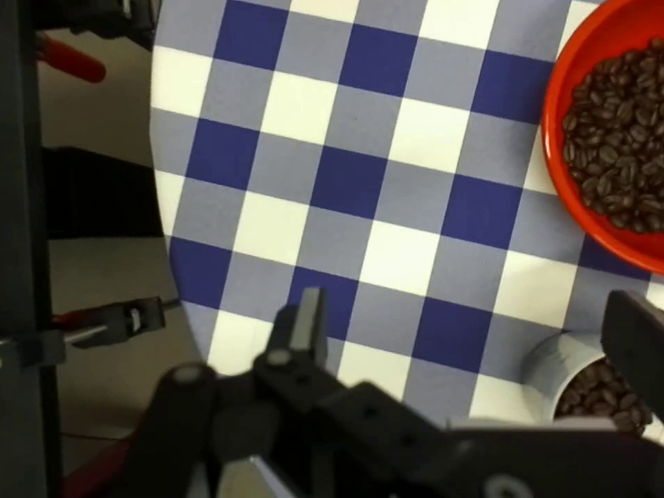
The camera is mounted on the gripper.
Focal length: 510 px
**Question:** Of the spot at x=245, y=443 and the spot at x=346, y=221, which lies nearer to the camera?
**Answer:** the spot at x=245, y=443

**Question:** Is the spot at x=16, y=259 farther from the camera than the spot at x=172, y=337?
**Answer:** nope

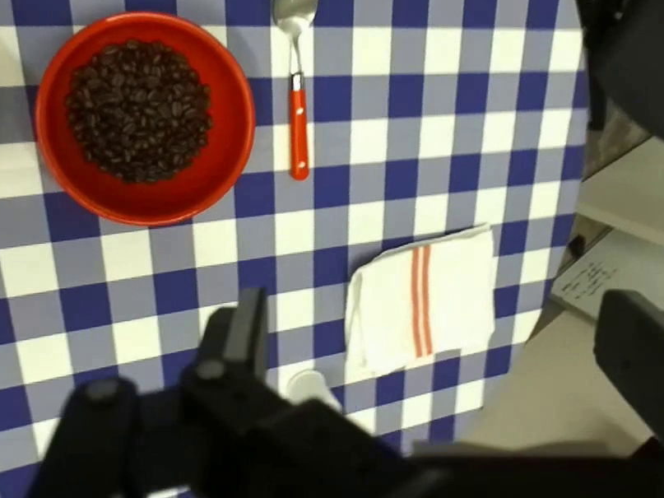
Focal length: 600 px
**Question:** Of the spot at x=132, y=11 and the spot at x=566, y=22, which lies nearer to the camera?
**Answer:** the spot at x=132, y=11

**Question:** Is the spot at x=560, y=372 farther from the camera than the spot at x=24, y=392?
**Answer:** yep

